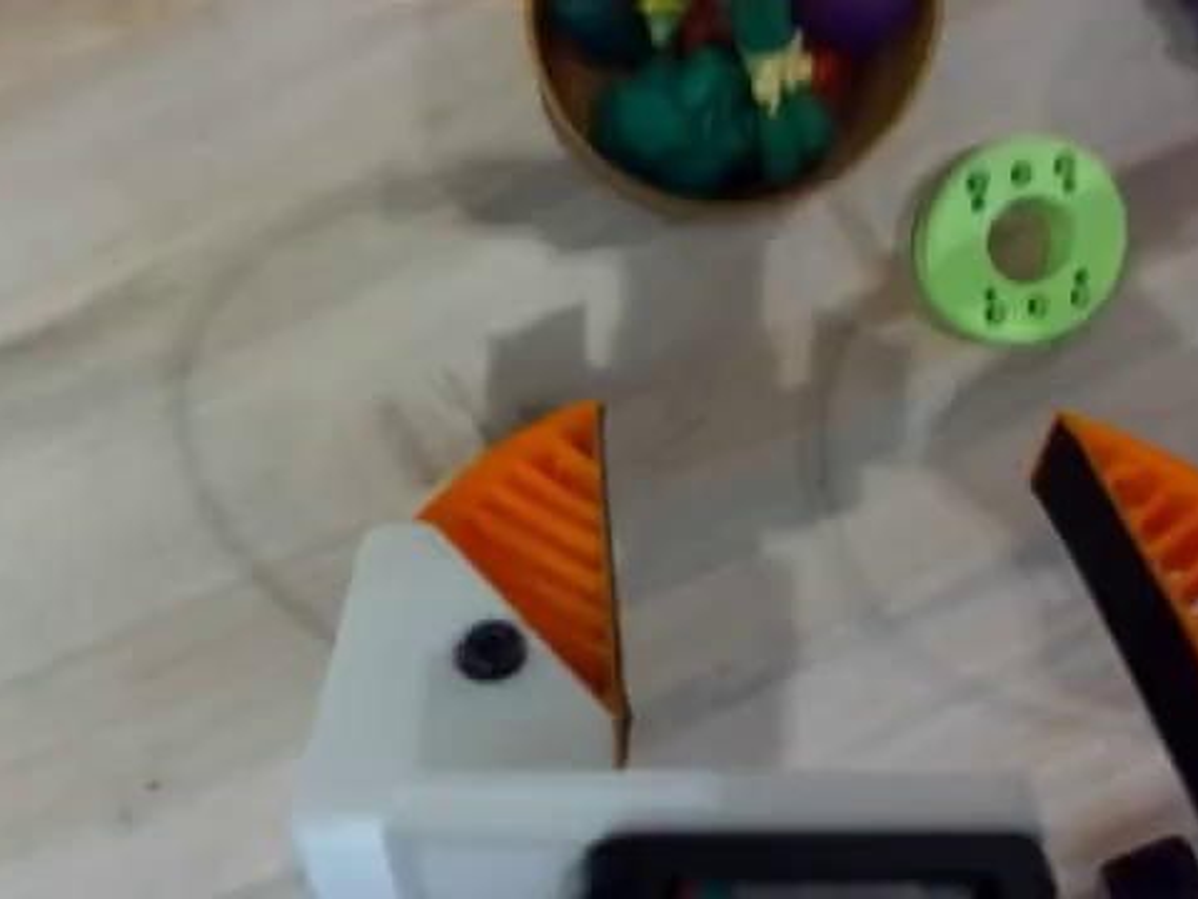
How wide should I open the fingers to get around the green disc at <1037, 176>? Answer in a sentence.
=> The true width of the green disc at <1037, 176> is 9.7 cm.
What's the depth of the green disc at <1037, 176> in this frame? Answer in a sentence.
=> In this image, the depth of the green disc at <1037, 176> is roughly 40.4 cm.
